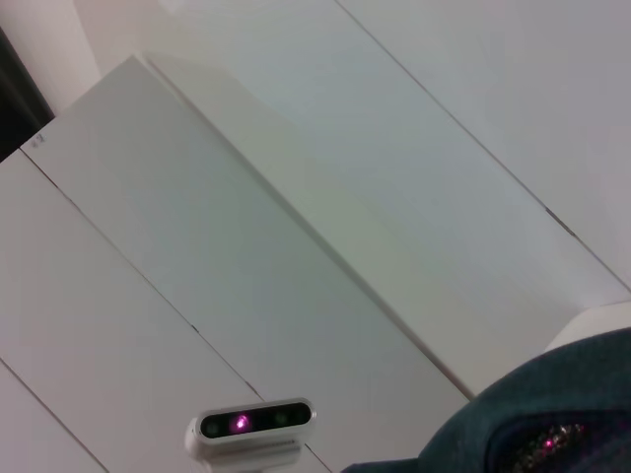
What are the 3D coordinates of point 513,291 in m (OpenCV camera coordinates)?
(0.287, 0.077, 0.901)

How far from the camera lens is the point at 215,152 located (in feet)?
4.897

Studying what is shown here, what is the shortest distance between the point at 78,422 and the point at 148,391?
17.3cm

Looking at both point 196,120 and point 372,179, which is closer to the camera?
point 372,179

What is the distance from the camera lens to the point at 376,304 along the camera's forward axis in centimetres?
147.4

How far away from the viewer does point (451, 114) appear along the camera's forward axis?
27.82 inches

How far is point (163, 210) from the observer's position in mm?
1473

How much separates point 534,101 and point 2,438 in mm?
1385

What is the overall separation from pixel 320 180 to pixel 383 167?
0.308 metres

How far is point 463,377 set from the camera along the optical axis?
1.406 meters

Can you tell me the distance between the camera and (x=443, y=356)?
140.2cm

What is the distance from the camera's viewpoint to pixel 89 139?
4.860 ft

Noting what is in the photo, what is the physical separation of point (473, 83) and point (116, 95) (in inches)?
43.43

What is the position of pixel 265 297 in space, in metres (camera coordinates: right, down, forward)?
(-0.139, 0.141, 1.465)

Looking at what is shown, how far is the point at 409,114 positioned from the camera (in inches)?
30.17

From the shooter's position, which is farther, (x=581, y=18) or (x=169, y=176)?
(x=169, y=176)

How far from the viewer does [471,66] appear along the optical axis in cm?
62.7

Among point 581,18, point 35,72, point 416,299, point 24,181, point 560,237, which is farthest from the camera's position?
point 35,72

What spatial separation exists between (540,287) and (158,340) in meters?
0.942

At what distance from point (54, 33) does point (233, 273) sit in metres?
1.118

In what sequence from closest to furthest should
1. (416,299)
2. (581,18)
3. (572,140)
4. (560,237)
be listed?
(581,18)
(572,140)
(560,237)
(416,299)

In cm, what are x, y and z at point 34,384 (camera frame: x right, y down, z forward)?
(-67.8, 34.2, 141.8)

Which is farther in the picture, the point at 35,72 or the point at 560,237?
the point at 35,72
